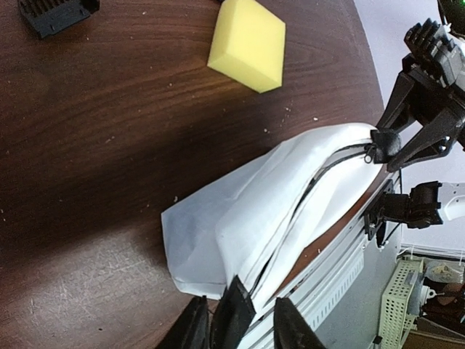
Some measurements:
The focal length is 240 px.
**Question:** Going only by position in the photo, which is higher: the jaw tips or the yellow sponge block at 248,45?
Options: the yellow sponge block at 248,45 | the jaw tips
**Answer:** the yellow sponge block at 248,45

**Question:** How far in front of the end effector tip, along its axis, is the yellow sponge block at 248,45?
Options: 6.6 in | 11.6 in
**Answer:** 6.6 in

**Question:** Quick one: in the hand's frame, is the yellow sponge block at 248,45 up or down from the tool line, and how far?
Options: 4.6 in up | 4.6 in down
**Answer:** 4.6 in up

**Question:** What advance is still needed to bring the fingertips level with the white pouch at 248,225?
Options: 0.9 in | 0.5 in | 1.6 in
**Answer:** 1.6 in

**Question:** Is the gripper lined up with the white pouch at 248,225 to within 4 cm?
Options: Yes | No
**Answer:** Yes

